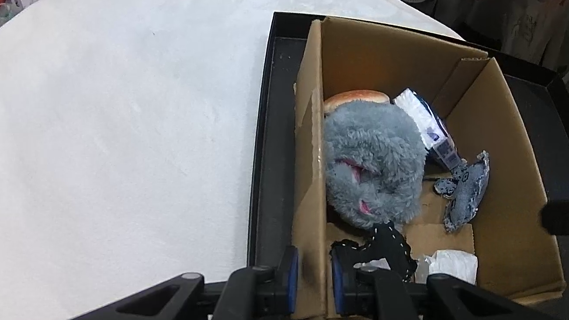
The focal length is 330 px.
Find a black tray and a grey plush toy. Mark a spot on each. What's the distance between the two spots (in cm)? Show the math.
Black tray: at (559, 154), depth ≈ 33.8 cm
Grey plush toy: at (374, 147), depth ≈ 19.0 cm
Difference across the image ≈ 28.3 cm
Depth difference = 33.8 - 19.0 = 14.8 cm
Distance = sqrt(difference across the image^2 + depth difference^2) = sqrt(28.3^2 + 14.8^2) = 31.9 cm
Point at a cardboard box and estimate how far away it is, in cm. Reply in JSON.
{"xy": [347, 55], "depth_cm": 24.2}
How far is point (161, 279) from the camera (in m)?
0.21
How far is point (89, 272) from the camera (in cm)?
19.7
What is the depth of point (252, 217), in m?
0.22
